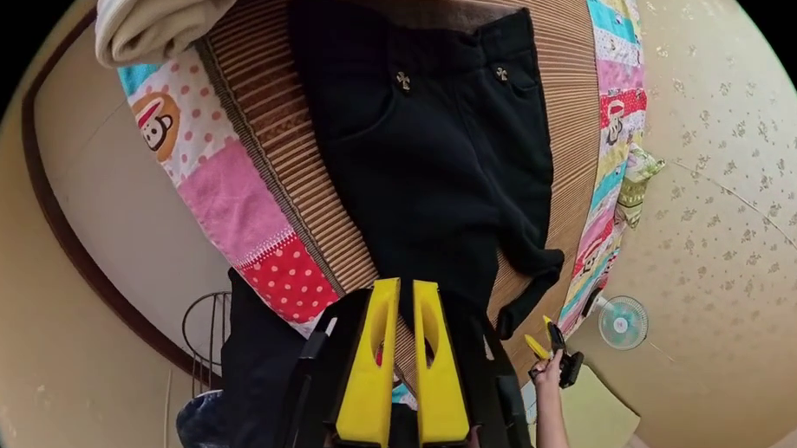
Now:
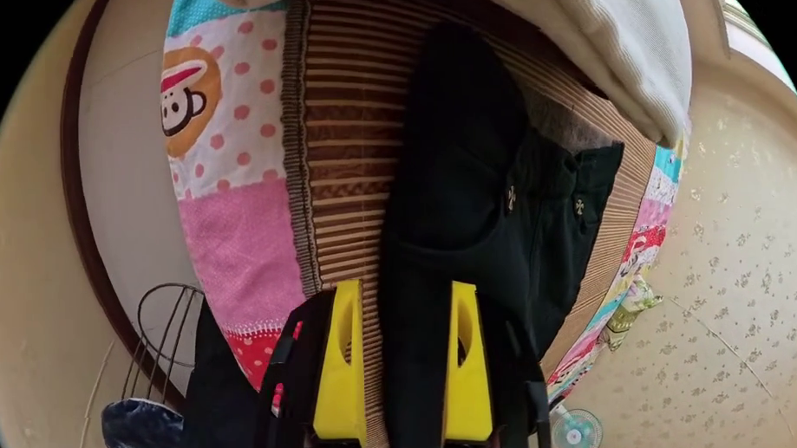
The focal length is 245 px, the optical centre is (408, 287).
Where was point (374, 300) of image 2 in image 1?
[337, 200]
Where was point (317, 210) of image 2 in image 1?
[267, 149]
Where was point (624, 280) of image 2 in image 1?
[616, 149]
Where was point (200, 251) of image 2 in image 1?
[203, 213]
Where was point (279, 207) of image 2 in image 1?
[242, 157]
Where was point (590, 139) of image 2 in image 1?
[484, 15]
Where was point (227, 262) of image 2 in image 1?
[222, 209]
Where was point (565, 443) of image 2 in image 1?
[613, 333]
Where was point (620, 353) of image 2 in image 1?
[642, 228]
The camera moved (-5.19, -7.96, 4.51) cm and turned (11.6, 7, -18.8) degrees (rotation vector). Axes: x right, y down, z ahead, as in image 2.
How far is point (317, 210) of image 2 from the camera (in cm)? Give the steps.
In image 1: (267, 149)
Lens distortion: too large to triangulate
Depth by eye ~ 15.2 cm
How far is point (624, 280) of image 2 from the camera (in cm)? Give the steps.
In image 1: (616, 149)
Lens distortion: too large to triangulate
Depth by eye ~ 72.6 cm
